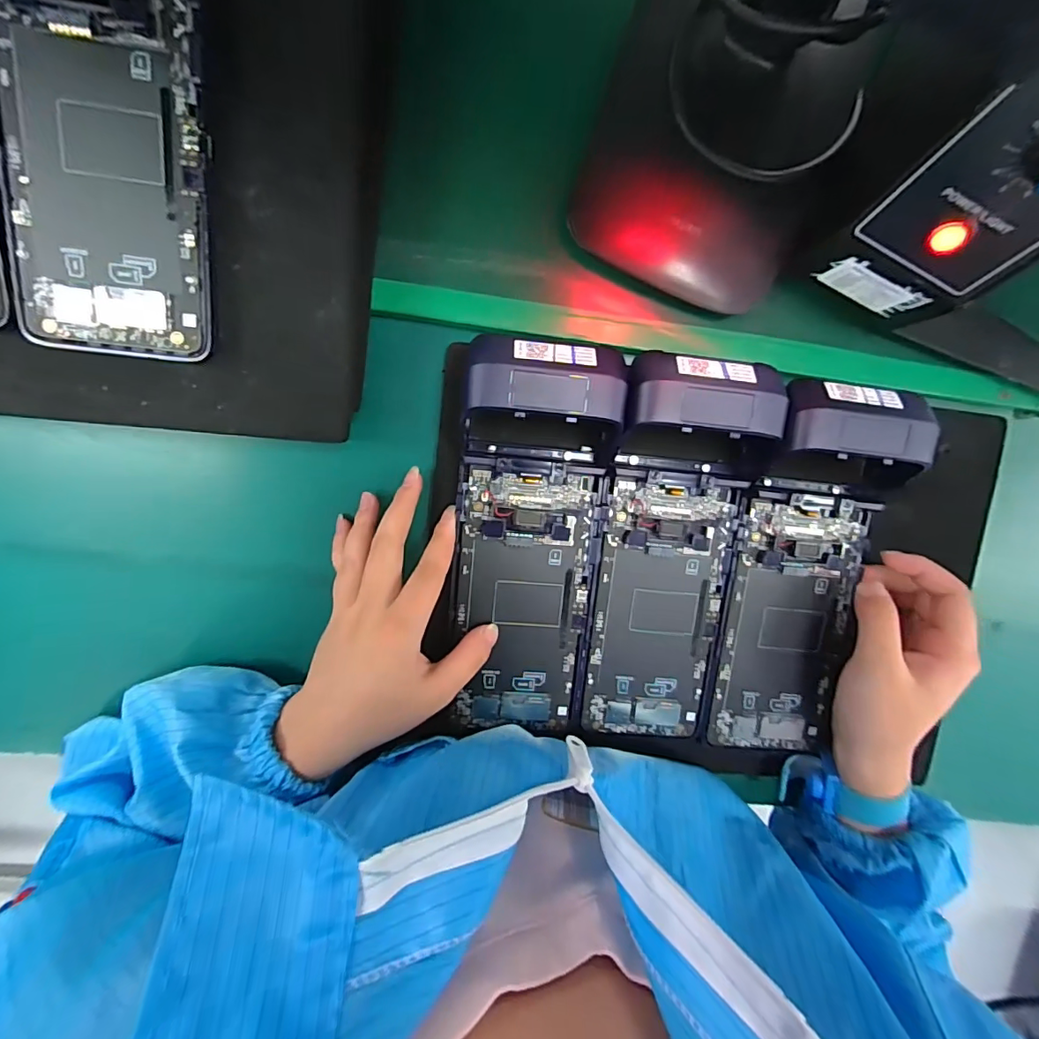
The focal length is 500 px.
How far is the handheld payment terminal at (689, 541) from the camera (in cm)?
27.2
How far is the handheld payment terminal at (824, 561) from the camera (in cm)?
29.6
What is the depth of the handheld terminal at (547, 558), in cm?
28.1
